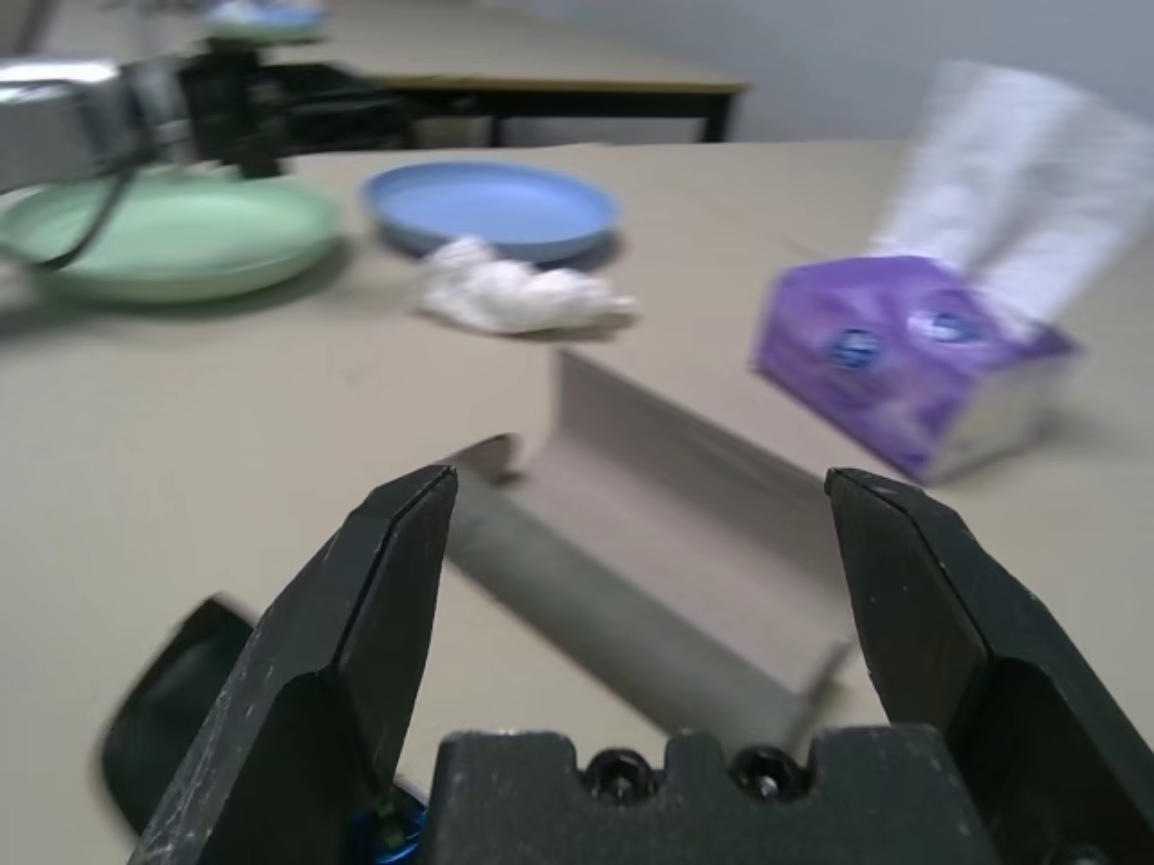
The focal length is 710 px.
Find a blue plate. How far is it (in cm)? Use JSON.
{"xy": [538, 215], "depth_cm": 57.3}
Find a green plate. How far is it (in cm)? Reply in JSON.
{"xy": [186, 238], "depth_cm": 46.1}
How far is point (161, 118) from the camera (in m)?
0.337
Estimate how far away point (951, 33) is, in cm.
139.5
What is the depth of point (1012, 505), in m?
0.330
